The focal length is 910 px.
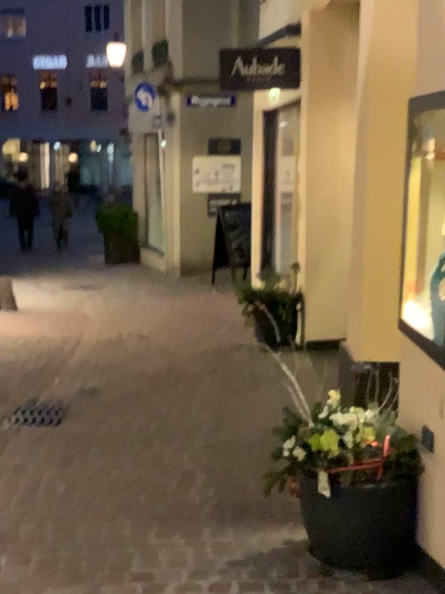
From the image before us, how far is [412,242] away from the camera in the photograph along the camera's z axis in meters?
3.61

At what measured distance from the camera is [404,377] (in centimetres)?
360

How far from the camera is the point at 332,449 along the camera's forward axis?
319cm

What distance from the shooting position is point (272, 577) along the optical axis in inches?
128

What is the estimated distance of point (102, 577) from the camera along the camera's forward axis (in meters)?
3.26

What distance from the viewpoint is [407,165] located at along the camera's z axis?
11.6ft

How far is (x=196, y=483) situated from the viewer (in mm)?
4384

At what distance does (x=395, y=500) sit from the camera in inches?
127
